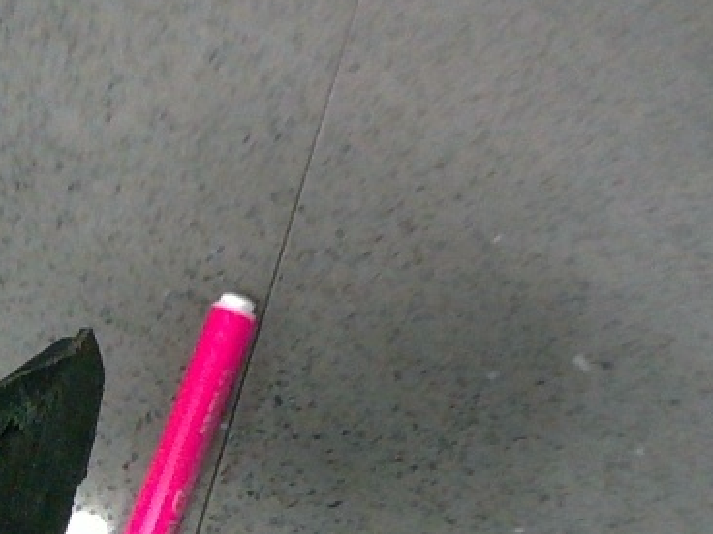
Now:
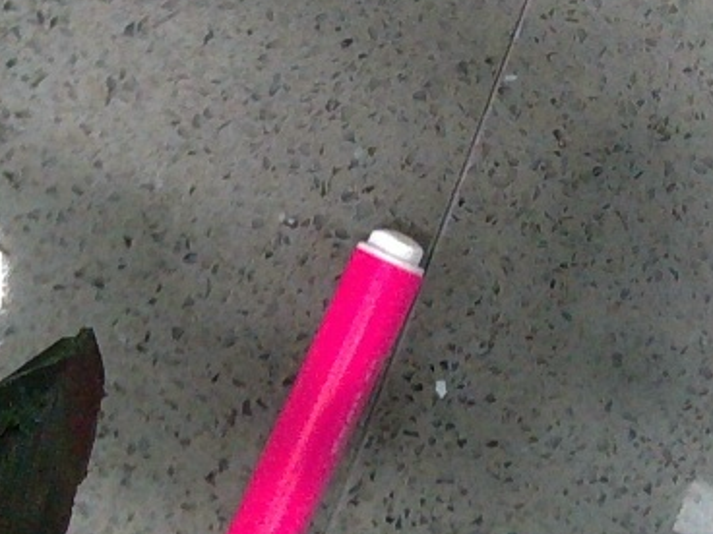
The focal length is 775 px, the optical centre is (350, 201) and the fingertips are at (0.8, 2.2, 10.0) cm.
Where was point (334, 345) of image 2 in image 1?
[200, 367]
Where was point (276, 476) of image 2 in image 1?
[165, 457]
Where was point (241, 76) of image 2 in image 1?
[138, 210]
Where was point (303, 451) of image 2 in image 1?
[184, 440]
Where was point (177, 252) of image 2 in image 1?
[101, 318]
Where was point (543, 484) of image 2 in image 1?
[356, 464]
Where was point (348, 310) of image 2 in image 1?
[208, 343]
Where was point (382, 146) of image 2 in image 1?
[227, 246]
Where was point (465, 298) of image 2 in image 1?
[289, 339]
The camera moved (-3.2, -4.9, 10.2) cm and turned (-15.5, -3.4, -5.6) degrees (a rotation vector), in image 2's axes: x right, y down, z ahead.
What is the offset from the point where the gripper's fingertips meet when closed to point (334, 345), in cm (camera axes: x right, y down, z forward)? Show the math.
Same point in image 1: (200, 367)
Lens distortion: small
With the camera's turn undone = (200, 367) rotated by (15.5, 3.4, 5.6) degrees = (245, 142)
Shift in y = 142 - 345 = -203 px
Pixels from centre = 142 - 201 = -59 px
Depth = (focal length * move down - pixels from centre * move ahead) / shift = (775 * (-4.9) - (-59) * 10.2) / (-203) = (-3797.5 - (-601.8)) / (-203) = -3195.7 / (-203) = 15.7 cm
Right of the camera = (x - centre x) * depth / focal length = (334 - 350) * 15.7 / 775 = -0.3 cm
Down from the camera = (y - centre y) * depth / focal length = (345 - 201) * 15.7 / 775 = 2.9 cm
Offset = (right, down, depth) - fingertips = (-0.3, 2.9, 15.7) - (0.8, 2.2, 10.0) = (-1.1, 0.7, 5.7) cm
If I closed now, would that point be between the fingertips? no
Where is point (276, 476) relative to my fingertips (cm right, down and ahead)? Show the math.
Same point in image 1: (165, 457)
Lens distortion: small
With the camera's turn undone = (165, 457) rotated by (15.5, 3.4, 5.6) degrees = (208, 221)
Shift in y = 221 - 476 = -255 px
Pixels from centre = 221 - 201 = 20 px
Depth = (focal length * move down - pixels from centre * move ahead) / shift = (775 * (-4.9) - 20 * 10.2) / (-255) = (-3797.5 - 204) / (-255) = -4001.5 / (-255) = 15.7 cm
Right of the camera = (x - centre x) * depth / focal length = (276 - 350) * 15.7 / 775 = -1.5 cm
Down from the camera = (y - centre y) * depth / focal length = (476 - 201) * 15.7 / 775 = 5.6 cm
Offset = (right, down, depth) - fingertips = (-1.5, 5.6, 15.7) - (0.8, 2.2, 10.0) = (-2.3, 3.4, 5.7) cm
If I closed now, would that point be between the fingertips? no
